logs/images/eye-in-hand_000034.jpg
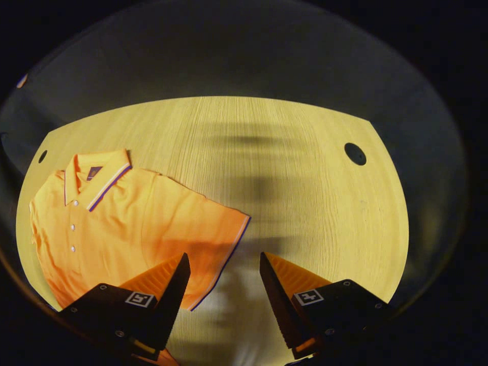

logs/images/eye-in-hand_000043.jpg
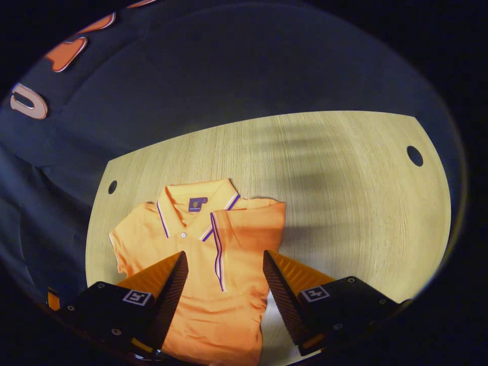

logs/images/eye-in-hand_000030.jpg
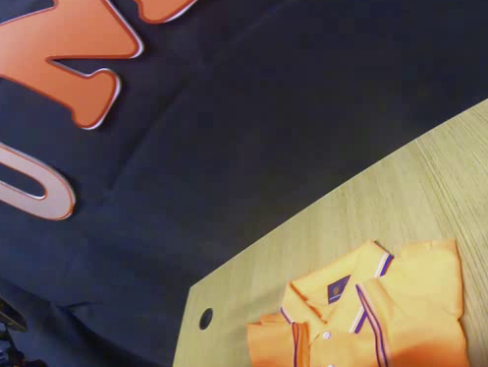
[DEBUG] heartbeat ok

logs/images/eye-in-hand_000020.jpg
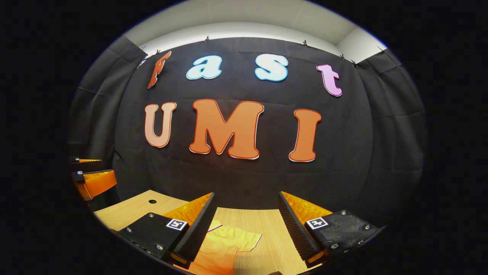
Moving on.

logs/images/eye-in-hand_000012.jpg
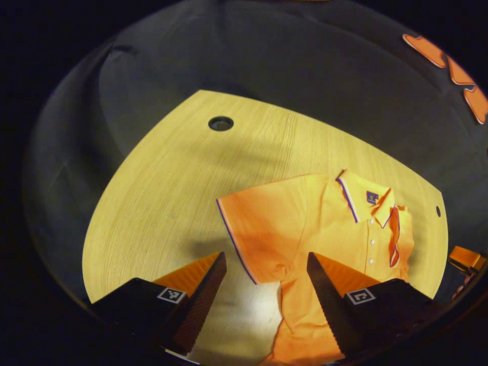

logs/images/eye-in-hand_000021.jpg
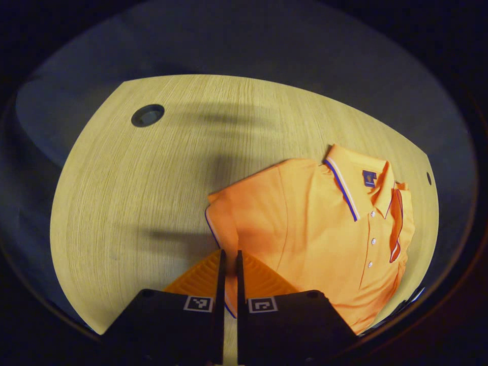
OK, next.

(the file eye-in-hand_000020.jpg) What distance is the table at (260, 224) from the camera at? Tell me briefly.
The table at (260, 224) sits about 47 cm away.
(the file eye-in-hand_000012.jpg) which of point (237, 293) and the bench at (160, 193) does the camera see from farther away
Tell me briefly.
That's the bench at (160, 193).
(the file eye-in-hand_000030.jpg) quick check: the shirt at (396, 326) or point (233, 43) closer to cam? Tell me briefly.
The shirt at (396, 326), by the look of it.
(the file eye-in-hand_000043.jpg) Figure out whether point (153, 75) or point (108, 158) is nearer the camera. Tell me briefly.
It's point (153, 75).
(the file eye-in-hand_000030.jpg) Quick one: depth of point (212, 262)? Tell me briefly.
Maybe 73 cm.
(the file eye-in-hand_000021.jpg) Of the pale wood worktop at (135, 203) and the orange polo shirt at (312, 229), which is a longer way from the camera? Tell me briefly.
The orange polo shirt is further away.
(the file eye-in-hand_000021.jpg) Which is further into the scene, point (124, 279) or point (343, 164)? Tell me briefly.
It's point (343, 164).
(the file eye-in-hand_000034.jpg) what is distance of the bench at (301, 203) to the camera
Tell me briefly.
Roughly 21 cm.
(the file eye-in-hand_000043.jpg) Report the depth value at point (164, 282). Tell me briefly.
Point (164, 282) sits about 8 cm away.
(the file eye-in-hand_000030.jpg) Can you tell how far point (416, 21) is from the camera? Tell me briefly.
Roughly 29 cm.
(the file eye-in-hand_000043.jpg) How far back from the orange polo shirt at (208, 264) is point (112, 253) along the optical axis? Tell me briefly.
6 cm.
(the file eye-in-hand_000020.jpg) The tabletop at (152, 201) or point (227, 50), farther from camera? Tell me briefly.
Point (227, 50), I'd say.
